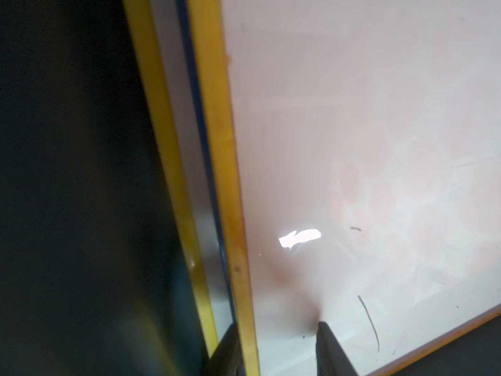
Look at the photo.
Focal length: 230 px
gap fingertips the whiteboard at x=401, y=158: 0.076 meters.
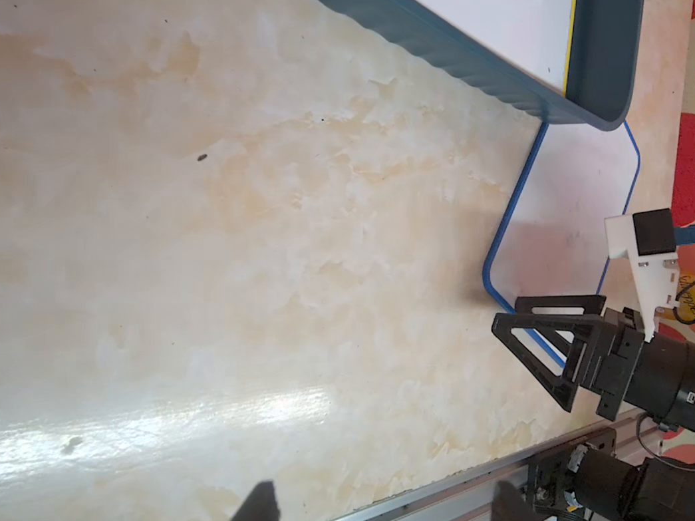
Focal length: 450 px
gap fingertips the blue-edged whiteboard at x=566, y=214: 0.444 meters.
